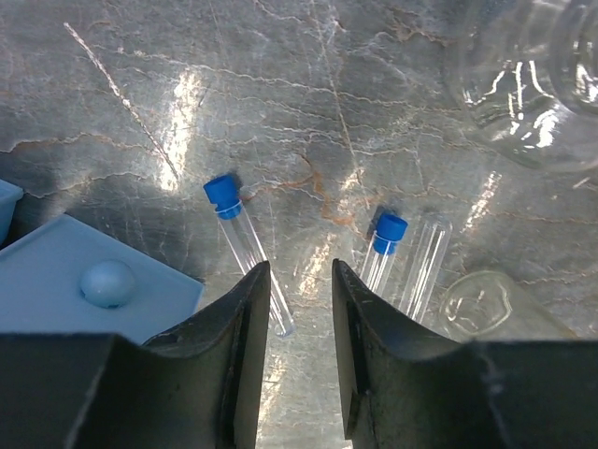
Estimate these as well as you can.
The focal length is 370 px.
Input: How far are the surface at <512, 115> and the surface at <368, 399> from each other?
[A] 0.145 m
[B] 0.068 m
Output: A
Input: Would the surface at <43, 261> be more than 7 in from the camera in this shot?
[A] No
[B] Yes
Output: A
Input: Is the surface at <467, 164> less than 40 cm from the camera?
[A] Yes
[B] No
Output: A
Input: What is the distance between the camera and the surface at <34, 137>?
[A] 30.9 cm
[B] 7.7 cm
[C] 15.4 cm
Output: C
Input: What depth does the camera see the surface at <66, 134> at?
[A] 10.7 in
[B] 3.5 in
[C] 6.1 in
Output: C
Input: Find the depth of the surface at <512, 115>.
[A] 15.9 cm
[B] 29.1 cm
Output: A
